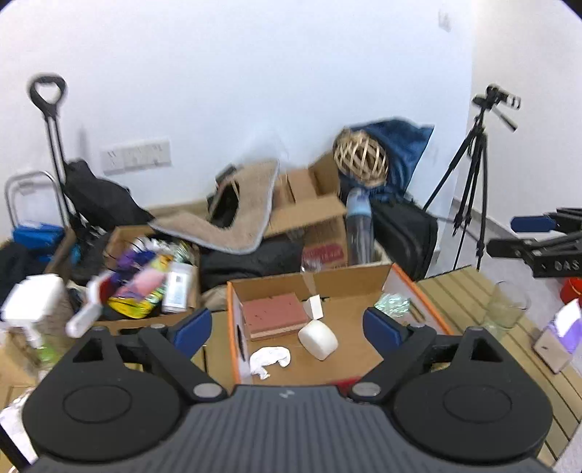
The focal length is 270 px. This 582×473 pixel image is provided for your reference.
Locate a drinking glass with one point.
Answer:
(507, 304)

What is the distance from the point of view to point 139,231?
610 millimetres

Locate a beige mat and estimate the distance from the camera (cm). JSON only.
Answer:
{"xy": [236, 226], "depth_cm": 60.1}

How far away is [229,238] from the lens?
0.571 m

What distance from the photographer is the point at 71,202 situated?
0.586 metres

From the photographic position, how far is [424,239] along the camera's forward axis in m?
0.805

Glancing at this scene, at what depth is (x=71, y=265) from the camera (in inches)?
19.66

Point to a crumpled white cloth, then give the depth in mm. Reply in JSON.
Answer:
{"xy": [270, 358], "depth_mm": 390}

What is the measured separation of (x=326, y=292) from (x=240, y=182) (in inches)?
14.35

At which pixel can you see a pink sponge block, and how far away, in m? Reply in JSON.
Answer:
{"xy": [274, 315], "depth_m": 0.449}

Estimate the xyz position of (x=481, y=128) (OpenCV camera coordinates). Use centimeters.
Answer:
(73.9, -44.7, 77.7)

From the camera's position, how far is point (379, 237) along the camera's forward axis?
0.673m

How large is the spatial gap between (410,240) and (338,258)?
0.186 m

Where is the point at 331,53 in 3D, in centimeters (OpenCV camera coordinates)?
(15.6, -68.7, 78.9)

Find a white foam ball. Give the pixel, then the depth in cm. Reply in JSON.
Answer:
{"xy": [318, 337], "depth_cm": 38.1}

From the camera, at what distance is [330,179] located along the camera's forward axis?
71.9 centimetres

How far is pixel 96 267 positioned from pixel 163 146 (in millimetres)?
494

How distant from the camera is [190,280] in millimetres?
430

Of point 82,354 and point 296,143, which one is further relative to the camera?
point 296,143

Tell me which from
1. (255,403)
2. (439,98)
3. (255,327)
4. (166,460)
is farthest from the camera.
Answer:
(439,98)

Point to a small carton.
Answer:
[558, 338]

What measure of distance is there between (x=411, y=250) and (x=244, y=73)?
0.740 m

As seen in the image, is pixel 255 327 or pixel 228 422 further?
pixel 255 327
